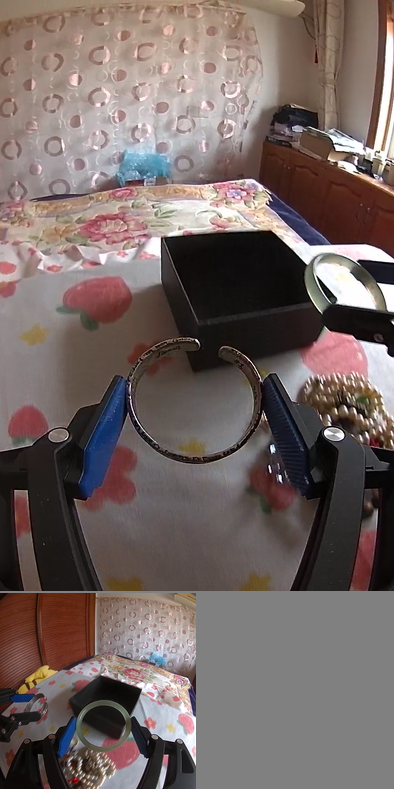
Measured from the camera, the ribbed wooden panel at pixel 43,630 is 62.3 cm away.
Measured from the camera, the spot at 46,694 is 30.3 cm away.
Measured from the camera, the spot at 98,670 is 99.2 cm away.
